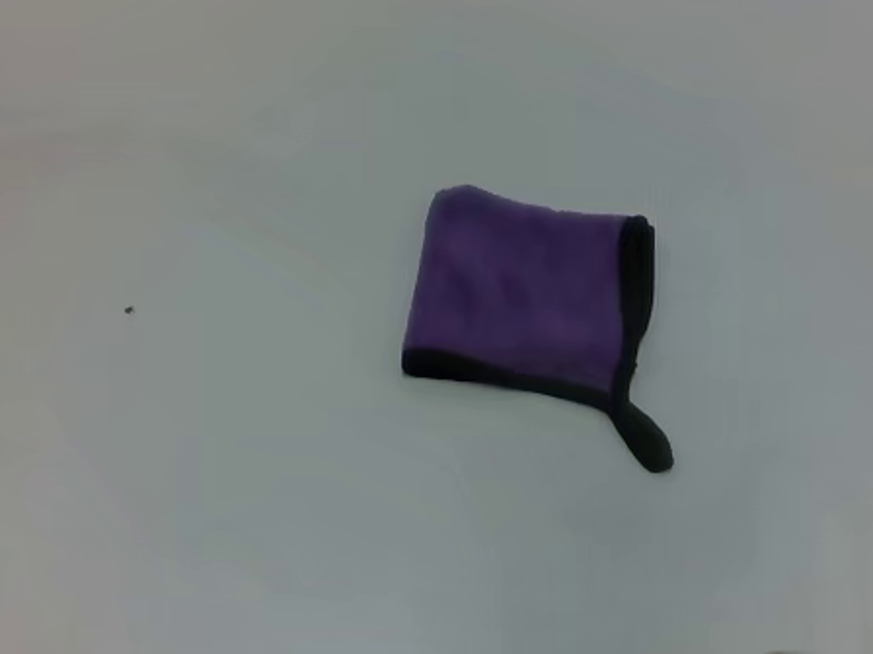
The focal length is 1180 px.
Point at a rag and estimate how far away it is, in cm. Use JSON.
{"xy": [521, 296], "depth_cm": 58.3}
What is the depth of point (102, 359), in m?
0.573
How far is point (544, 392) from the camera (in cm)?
56.3
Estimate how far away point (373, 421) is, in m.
0.555
